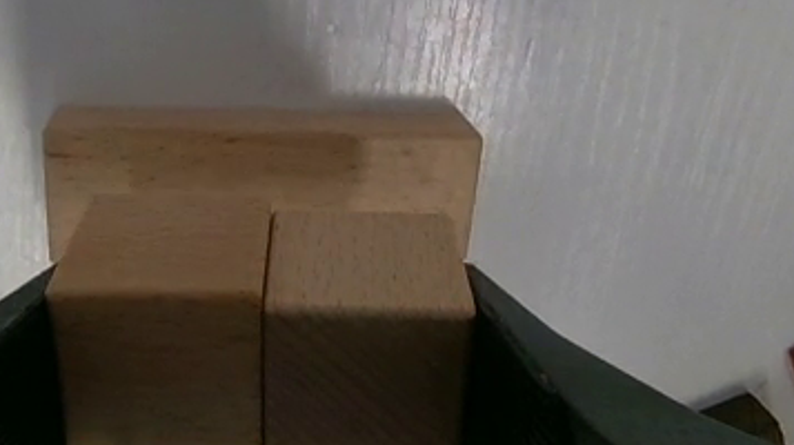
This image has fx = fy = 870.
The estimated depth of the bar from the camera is 17.6 centimeters.
